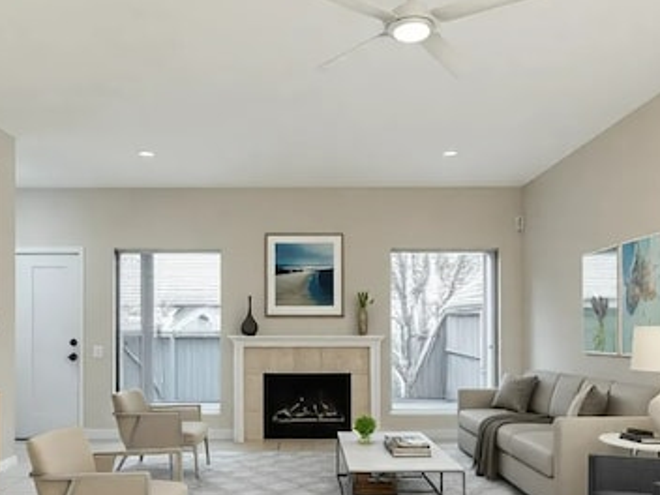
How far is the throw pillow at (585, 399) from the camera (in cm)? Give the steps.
Edges: (568, 407), (606, 407)
Actual span: about 26.9 cm
Span in pixels = 606 - 568 = 38 px
Focal length: about 700 px
Distance = focal length * actual span / span in pixels = 700 * 26.9 / 38 = 495.5 cm
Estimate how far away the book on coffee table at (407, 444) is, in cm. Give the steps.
Edges: (383, 444), (431, 444)
Actual span: about 32.3 cm
Span in pixels = 431 - 383 = 48 px
Distance = focal length * actual span / span in pixels = 700 * 32.3 / 48 = 471.0 cm
